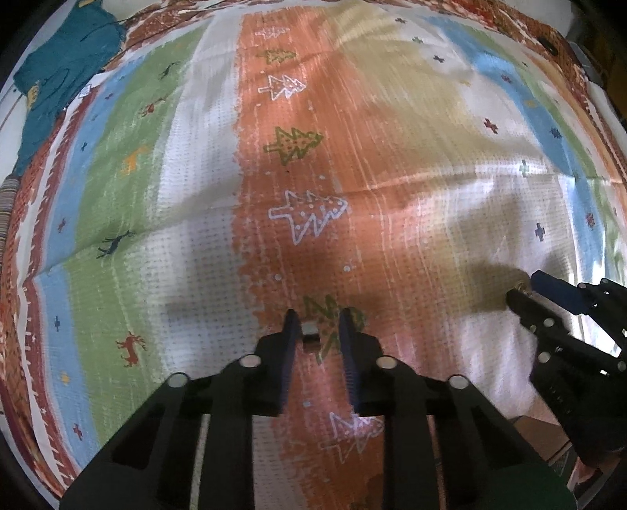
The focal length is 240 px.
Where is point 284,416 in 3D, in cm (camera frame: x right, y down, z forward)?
(-1.8, 8.6, 11.1)

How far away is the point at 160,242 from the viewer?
0.124 m

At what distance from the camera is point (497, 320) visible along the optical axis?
0.127 metres

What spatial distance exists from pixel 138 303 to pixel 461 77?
1.214ft

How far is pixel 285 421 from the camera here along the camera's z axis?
0.361 ft

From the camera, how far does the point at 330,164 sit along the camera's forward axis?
0.151 m

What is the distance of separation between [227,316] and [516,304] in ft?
0.608

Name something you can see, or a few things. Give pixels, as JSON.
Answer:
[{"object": "teal garment", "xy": [62, 70]}]

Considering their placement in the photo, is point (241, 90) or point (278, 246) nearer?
point (278, 246)

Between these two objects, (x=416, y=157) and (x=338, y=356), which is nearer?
(x=338, y=356)

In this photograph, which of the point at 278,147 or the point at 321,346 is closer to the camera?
the point at 321,346

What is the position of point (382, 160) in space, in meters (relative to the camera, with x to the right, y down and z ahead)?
(0.043, -0.066, 0.148)

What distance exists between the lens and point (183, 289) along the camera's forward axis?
124 mm

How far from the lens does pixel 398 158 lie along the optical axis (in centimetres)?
14.8

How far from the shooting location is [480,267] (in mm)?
136

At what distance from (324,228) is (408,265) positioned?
5.5 cm

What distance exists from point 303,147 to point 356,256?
3.38 inches

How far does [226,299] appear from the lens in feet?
0.418
